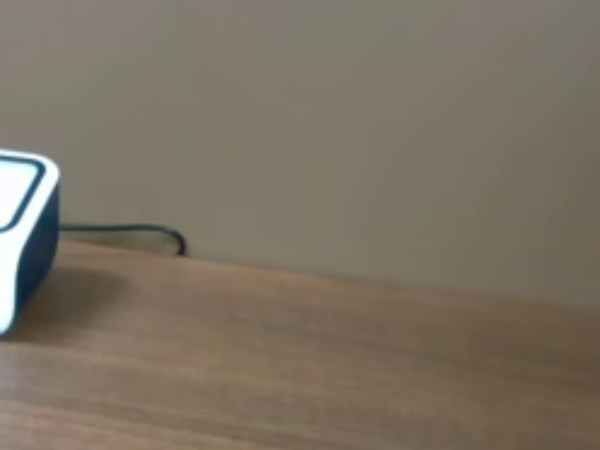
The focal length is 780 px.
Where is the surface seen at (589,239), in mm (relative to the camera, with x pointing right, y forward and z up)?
(220, 615, -12)

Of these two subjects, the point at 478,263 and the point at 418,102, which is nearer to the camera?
the point at 418,102

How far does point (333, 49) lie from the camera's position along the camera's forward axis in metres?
0.575

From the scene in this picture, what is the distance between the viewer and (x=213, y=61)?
583 millimetres

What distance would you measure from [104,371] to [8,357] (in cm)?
6.1

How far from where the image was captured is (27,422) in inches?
16.00

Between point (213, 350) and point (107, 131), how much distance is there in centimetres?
20.9

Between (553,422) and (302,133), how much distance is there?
27.2 cm

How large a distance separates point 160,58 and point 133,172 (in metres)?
0.092

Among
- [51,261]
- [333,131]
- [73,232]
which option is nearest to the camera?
[51,261]

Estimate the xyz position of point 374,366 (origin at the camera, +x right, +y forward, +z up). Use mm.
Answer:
(48, 505, -92)

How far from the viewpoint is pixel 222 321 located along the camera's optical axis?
54.0cm

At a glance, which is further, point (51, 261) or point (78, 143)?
point (78, 143)

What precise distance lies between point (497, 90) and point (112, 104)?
0.937 feet

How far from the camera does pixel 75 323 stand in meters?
0.512

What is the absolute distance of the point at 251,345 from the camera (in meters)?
0.513

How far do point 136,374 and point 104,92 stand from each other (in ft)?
0.781

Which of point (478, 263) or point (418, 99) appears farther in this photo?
point (478, 263)

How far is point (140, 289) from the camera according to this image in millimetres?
570

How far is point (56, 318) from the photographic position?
1.693 ft

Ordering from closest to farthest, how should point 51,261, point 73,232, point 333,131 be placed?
point 51,261
point 333,131
point 73,232

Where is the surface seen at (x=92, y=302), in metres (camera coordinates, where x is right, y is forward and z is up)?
(-0.148, 0.545, -0.055)

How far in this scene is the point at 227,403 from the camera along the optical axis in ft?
1.468
